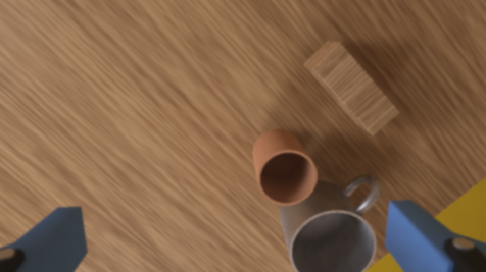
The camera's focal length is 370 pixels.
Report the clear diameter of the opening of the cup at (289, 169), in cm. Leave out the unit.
5
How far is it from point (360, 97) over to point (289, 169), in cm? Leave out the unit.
11
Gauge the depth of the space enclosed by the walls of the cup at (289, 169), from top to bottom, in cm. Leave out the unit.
7
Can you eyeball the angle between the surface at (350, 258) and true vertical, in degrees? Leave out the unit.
1
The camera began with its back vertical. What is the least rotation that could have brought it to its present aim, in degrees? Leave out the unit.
74
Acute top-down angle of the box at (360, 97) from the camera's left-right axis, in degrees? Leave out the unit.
46
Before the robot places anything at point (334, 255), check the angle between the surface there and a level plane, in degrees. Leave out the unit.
89
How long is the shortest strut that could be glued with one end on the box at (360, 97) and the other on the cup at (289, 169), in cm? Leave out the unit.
6
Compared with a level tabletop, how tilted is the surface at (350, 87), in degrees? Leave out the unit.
0
